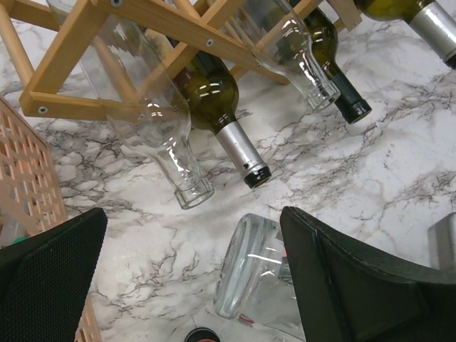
Prompt: When laying out callouts, which side of the green bottle seen at (441, 24), left or right, is farther from the gripper?
Response: right

Prompt: Suppose I mirror this picture across its horizontal axis. Would the green bottle seen at (441, 24) then appear on the left or right?
Response: right

